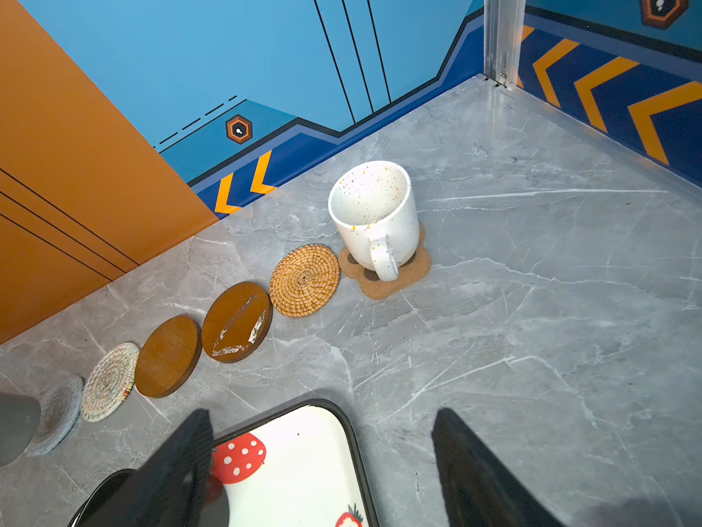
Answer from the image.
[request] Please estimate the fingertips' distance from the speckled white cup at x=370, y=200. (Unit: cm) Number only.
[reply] 30.6
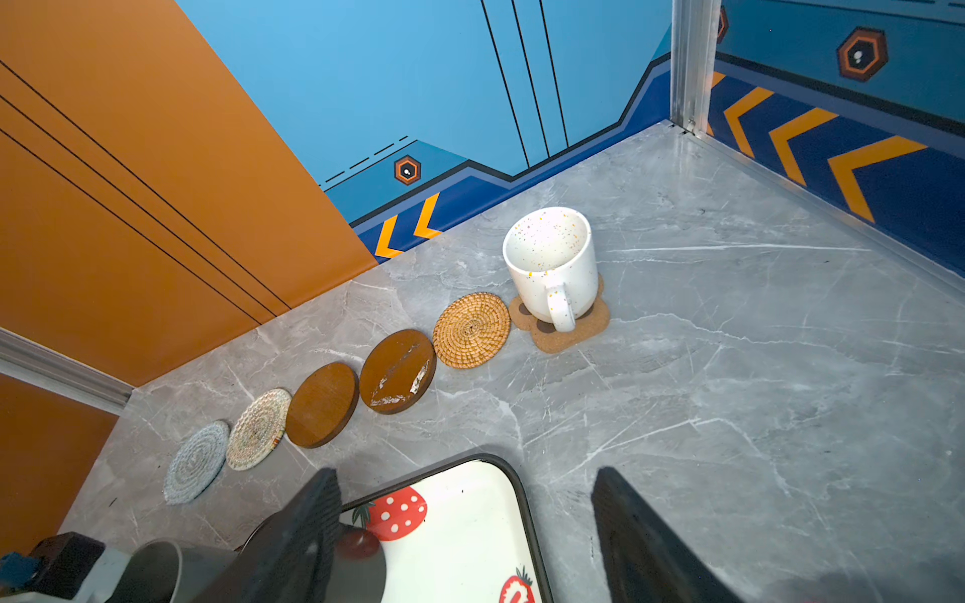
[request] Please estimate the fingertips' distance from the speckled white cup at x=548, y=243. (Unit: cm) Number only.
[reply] 33.6
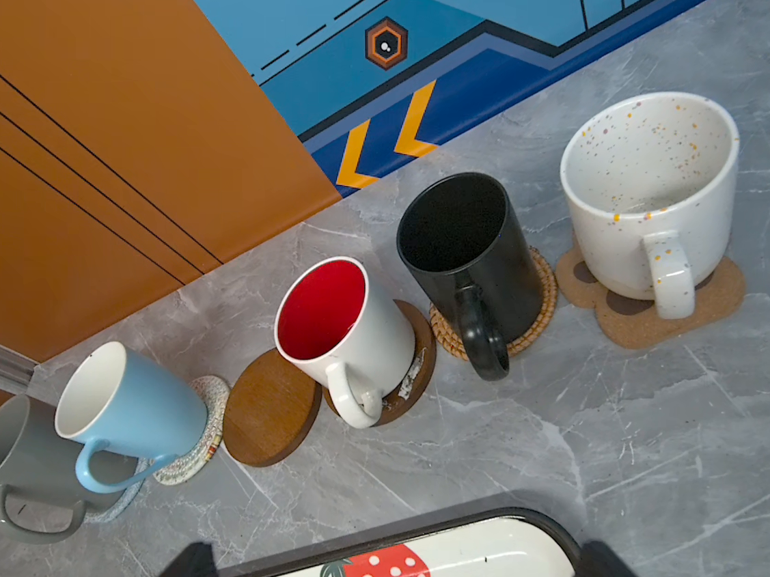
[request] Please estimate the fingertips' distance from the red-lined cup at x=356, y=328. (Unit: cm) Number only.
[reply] 22.2
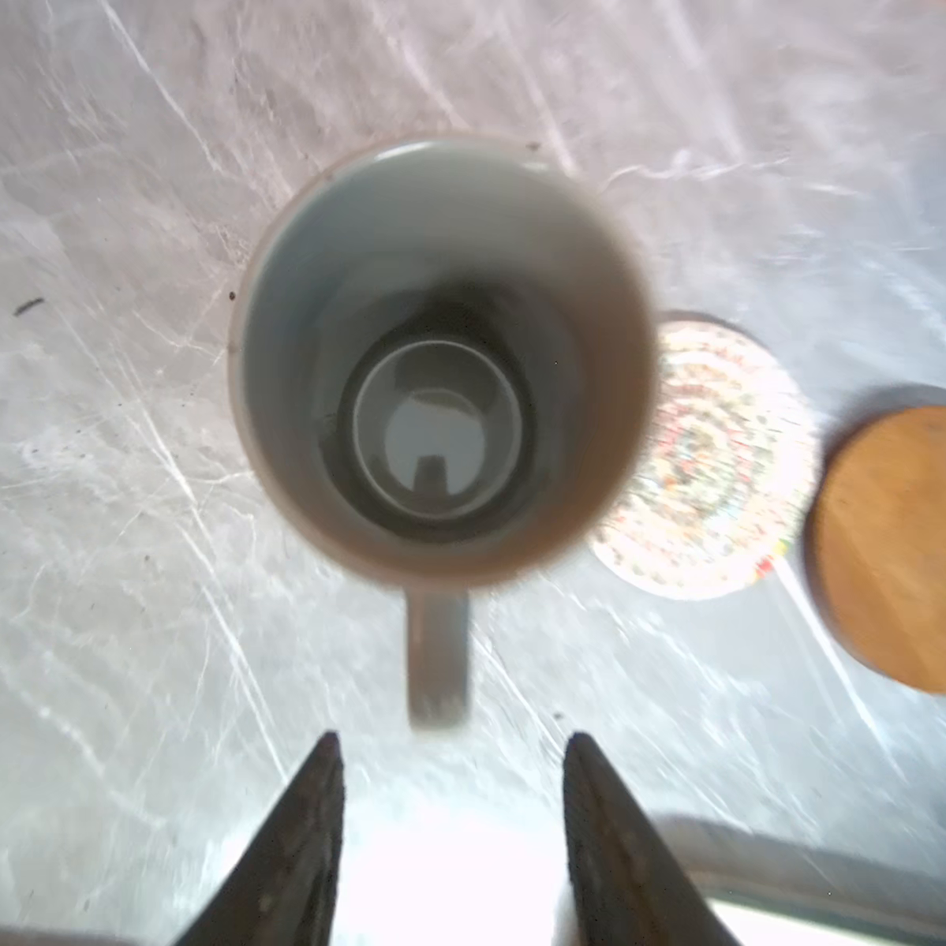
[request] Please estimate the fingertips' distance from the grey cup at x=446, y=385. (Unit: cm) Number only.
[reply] 14.4
